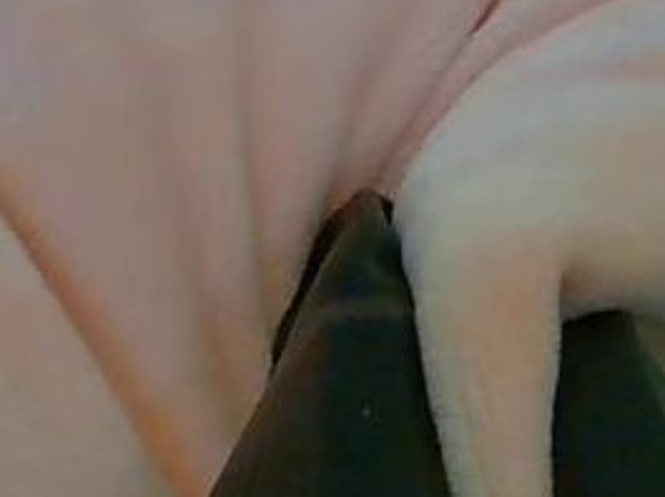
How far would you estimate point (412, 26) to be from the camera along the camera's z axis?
10.6cm

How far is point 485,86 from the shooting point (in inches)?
3.51

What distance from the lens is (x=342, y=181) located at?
0.098 meters

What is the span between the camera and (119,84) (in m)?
0.098

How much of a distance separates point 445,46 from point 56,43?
39 mm

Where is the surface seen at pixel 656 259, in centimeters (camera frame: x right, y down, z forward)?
(2.3, 0.1, 7.3)

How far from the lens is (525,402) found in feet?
0.205

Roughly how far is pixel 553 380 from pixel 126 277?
4.7cm

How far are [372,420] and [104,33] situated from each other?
0.055 metres

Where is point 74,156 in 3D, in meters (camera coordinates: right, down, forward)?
(-0.024, -0.009, 0.097)

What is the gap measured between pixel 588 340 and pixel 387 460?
0.017 m

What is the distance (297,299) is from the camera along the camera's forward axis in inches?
3.30

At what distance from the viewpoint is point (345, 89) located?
0.335ft

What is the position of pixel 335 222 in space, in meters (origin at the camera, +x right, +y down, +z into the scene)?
(0.000, -0.002, 0.083)

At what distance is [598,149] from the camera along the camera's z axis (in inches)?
3.09

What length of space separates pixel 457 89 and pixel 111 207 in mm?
36

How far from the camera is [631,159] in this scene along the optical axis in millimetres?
78
